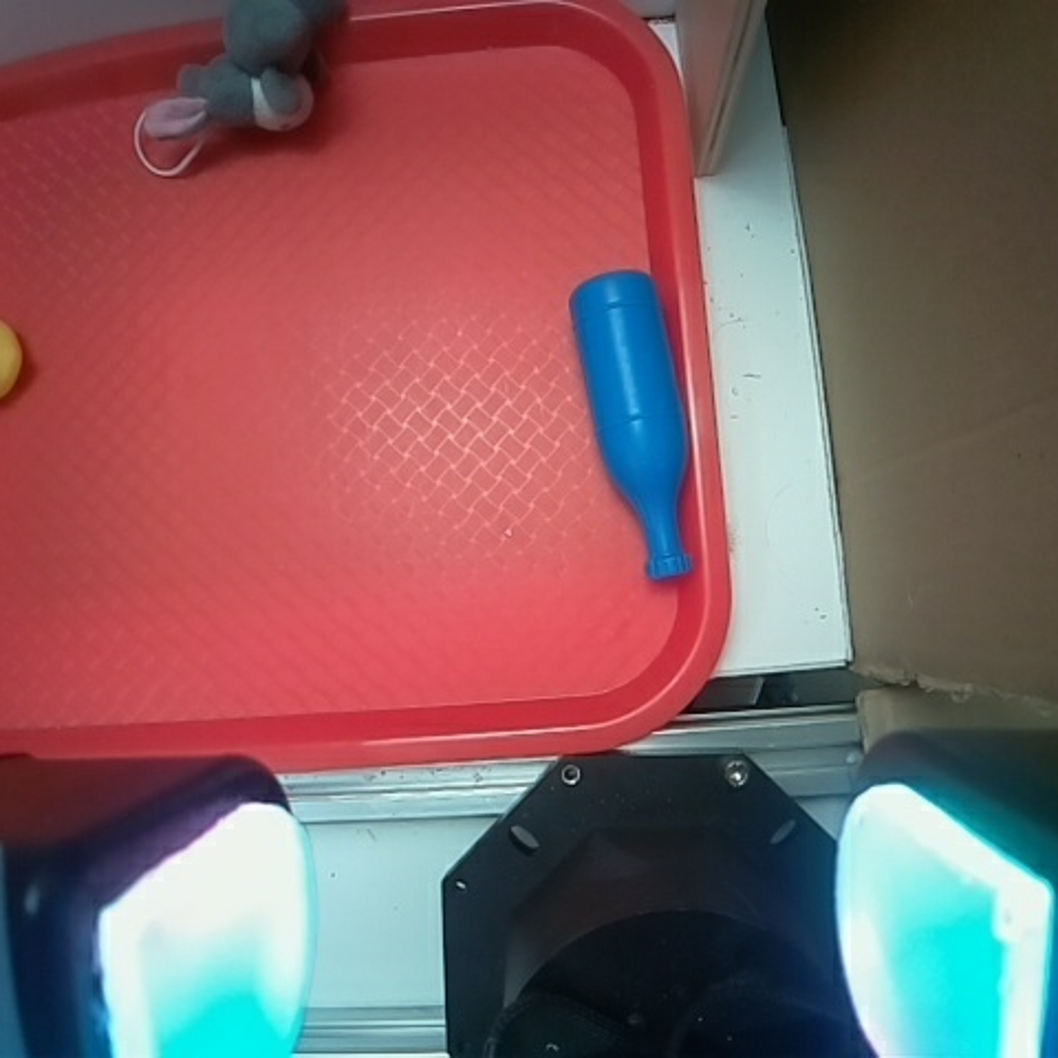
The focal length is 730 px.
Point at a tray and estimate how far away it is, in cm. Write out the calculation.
Pixel: (545, 715)
Edge pixels: (296, 134), (306, 771)
Size in the image = sqrt((306 - 296)**2 + (771 - 134)**2) = 637 px
Actual size ~ 26.0 cm
Depth = focal length * actual size / size in the image = 730 * 26.0 / 637 = 29.8 cm
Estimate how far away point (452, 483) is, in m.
0.290
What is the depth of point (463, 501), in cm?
29.0
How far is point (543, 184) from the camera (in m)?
0.298
